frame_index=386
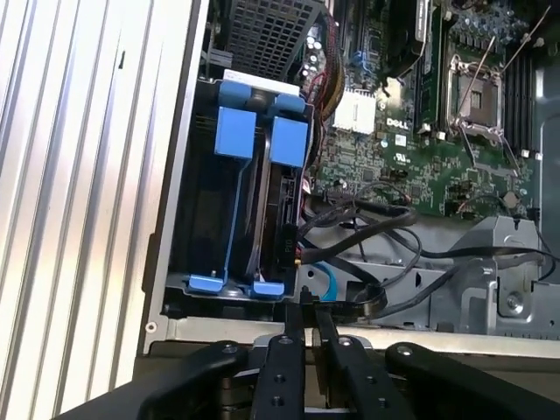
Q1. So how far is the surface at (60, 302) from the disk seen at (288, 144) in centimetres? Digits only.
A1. 23.7

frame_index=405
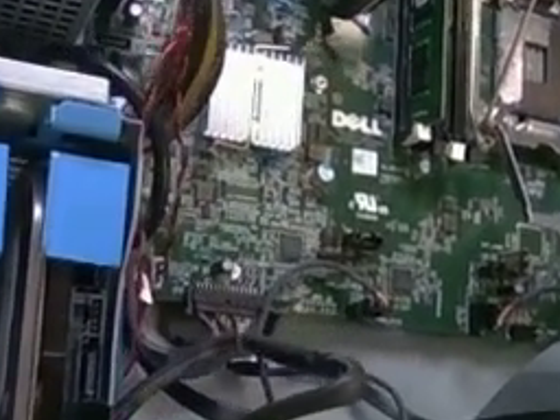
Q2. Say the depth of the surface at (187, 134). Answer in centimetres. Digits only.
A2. 37.5

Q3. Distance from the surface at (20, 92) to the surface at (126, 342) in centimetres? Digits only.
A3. 15.8

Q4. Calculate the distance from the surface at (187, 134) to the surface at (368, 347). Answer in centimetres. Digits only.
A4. 13.0

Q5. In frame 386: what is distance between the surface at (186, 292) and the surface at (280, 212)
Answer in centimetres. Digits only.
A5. 6.5

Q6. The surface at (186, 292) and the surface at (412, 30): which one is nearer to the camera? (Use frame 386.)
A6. surface at (186, 292)

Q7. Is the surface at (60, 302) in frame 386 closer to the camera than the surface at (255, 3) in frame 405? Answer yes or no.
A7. yes

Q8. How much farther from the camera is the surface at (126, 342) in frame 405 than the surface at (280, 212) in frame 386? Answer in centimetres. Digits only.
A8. 15.2

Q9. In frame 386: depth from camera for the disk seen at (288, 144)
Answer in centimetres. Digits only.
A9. 19.3

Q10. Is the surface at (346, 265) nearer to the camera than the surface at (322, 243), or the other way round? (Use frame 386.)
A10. surface at (346, 265)

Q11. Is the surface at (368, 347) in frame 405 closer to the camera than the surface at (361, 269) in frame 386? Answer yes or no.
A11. no

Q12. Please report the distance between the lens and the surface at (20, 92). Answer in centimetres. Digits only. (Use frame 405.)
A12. 21.0

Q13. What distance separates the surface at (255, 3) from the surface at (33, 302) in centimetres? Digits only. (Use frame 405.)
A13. 23.4

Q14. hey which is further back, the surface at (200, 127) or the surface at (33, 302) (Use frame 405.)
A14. surface at (200, 127)

